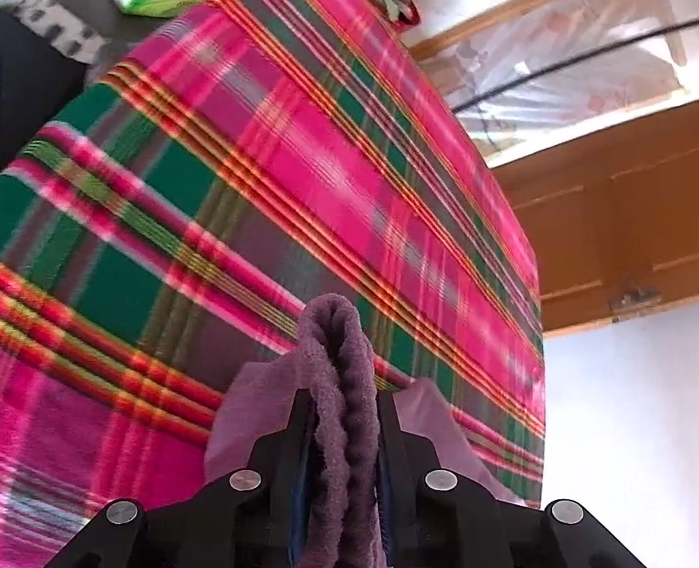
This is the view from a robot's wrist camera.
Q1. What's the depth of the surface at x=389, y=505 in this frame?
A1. Estimated at 7.2cm.

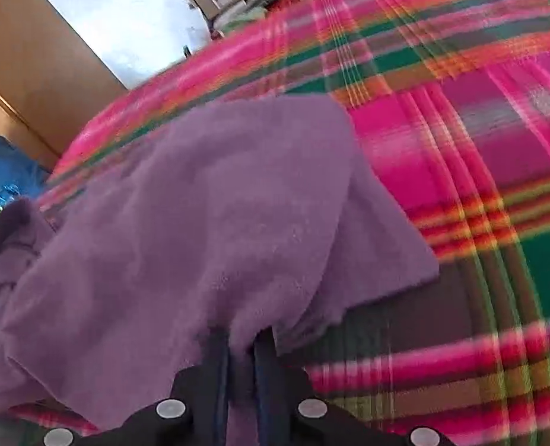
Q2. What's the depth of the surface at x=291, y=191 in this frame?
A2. Estimated at 15.0cm.

